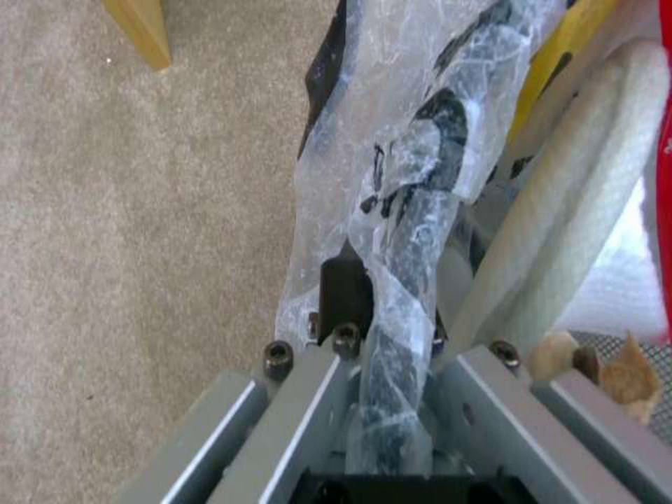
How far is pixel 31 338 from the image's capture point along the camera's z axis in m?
0.41

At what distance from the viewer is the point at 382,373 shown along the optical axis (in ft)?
0.31

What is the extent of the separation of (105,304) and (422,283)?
427mm

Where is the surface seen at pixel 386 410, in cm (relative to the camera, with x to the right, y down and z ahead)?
(1.4, 3.2, 9.2)

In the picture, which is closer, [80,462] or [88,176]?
[80,462]

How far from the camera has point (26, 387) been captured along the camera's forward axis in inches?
15.61

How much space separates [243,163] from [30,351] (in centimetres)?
30.6

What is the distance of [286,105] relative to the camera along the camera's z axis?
1.367ft

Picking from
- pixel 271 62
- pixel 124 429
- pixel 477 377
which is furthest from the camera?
pixel 271 62

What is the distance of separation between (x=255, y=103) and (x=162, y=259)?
0.18 metres

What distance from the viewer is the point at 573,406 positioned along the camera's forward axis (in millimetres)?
78

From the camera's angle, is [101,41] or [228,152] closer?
[228,152]

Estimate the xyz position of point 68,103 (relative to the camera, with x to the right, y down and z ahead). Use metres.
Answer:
(-0.360, -0.153, 0.454)

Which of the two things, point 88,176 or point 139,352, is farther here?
point 88,176

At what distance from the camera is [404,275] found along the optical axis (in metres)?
0.10

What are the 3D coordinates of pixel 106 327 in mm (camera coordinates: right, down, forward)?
(-268, 65, 397)

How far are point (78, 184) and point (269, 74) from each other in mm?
266

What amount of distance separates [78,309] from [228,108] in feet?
0.84

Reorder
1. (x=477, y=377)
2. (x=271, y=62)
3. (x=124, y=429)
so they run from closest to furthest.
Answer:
(x=477, y=377)
(x=124, y=429)
(x=271, y=62)

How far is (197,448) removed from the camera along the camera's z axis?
0.07 meters

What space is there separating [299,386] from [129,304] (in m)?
0.39

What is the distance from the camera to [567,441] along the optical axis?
68mm

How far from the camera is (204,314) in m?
0.39
